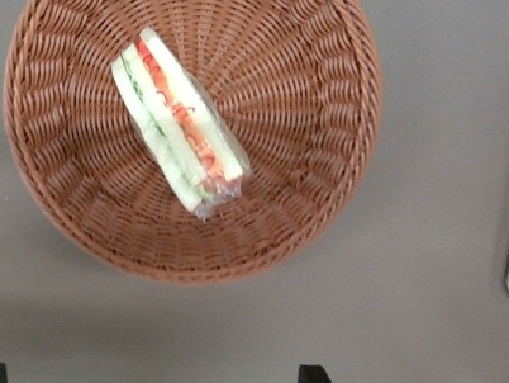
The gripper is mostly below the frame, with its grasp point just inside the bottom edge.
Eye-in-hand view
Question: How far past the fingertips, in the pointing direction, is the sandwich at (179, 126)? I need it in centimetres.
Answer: Around 19.4cm forward.

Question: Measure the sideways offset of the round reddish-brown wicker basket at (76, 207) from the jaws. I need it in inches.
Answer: Looks like 3.4in left.

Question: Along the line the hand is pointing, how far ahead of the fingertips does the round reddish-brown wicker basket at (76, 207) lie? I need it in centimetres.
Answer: Something like 26.8cm.

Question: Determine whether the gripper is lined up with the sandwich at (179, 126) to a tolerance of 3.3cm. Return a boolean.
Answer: False

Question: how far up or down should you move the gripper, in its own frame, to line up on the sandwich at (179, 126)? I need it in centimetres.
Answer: It's 8.2cm up.

